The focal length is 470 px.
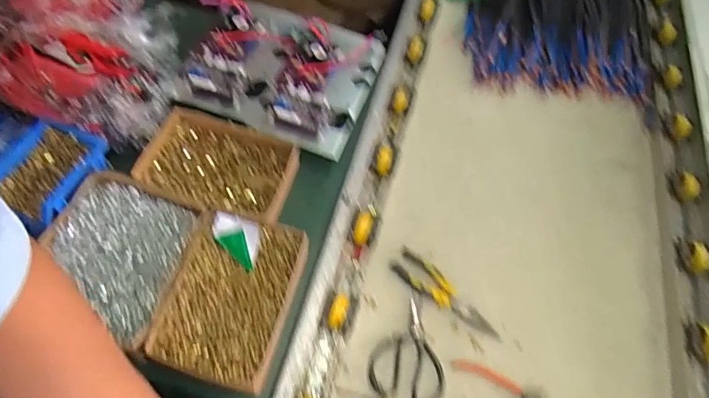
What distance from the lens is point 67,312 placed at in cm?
33.9

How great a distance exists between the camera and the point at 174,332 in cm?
57.9

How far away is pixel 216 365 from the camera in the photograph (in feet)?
1.861

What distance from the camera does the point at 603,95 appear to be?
1038 mm

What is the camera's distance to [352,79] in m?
0.797

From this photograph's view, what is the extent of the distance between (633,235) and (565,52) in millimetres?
471

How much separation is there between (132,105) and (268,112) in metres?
0.203

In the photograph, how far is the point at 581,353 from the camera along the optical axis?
31.49 inches

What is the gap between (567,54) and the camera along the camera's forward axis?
1084mm

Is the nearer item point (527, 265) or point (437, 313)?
point (437, 313)

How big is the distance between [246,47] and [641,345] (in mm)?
826

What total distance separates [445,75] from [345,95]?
316 mm

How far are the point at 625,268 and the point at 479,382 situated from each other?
34.7 centimetres

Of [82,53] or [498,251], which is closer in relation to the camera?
[82,53]

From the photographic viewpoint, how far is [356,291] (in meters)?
0.712

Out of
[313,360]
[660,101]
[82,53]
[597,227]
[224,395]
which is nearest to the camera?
[224,395]

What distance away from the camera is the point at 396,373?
0.692 metres

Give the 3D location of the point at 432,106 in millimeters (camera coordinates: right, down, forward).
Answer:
(158, -189, 946)

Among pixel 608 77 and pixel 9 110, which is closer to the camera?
pixel 9 110

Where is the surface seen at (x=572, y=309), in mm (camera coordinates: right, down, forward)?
(382, 193, 835)

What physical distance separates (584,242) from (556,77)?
1.323 feet

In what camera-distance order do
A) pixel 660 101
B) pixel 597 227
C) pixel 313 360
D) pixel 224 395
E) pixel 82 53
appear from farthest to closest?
pixel 660 101, pixel 597 227, pixel 82 53, pixel 313 360, pixel 224 395

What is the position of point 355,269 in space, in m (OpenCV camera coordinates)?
(0.001, 0.113, 0.755)
